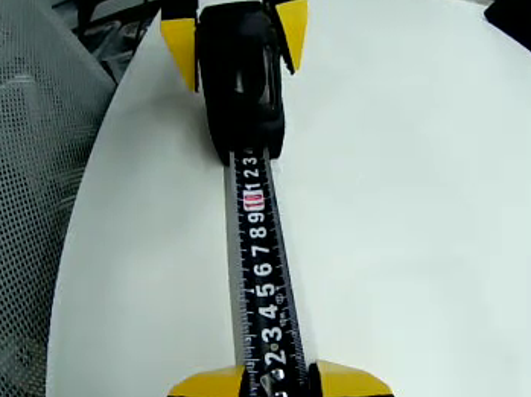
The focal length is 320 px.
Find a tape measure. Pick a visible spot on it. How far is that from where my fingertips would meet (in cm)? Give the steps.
Where the fingertips would meet: at (281, 363), depth ≈ 12.5 cm
Tape measure: at (270, 324), depth ≈ 13.0 cm
Ahead = object depth - fingertip depth = 13.0 - 12.5 = 0.5 cm
Right of the fingertips ≈ -0.5 cm
Down from the fingertips ≈ -1.6 cm
Distance = sqrt(ahead^2 + right^2 + down^2) = sqrt(0.5^2 + (-0.5)^2 + (-1.6)^2) = 1.7 cm
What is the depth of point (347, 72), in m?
0.26
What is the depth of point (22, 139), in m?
0.17
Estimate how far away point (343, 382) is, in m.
0.09
